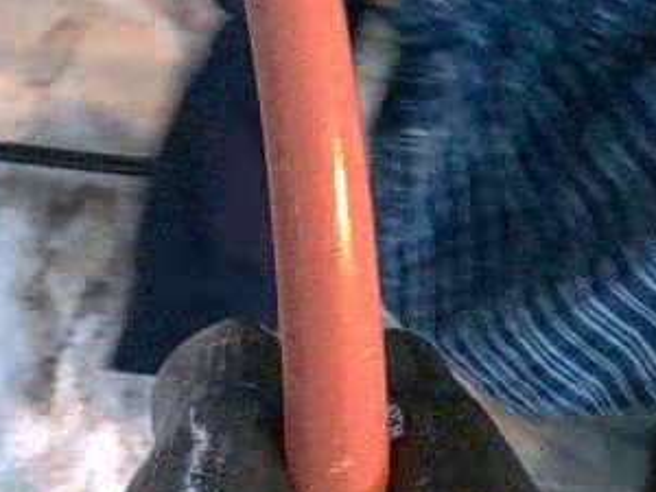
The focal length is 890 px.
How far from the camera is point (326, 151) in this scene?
7.1cm

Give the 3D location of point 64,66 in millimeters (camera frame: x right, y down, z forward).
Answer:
(-323, -218, 1082)

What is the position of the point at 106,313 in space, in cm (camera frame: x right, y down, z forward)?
(-22.9, 7.0, 89.5)

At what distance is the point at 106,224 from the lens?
961 millimetres

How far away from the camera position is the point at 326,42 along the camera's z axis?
74 millimetres

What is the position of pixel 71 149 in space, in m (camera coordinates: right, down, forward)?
(-0.276, -0.103, 0.942)

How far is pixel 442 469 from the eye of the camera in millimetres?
65

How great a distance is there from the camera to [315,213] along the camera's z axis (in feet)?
0.228

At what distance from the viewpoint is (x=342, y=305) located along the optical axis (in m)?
0.068

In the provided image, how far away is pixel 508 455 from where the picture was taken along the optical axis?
0.230ft

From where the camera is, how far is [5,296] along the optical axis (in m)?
0.868

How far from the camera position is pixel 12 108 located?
3.330ft
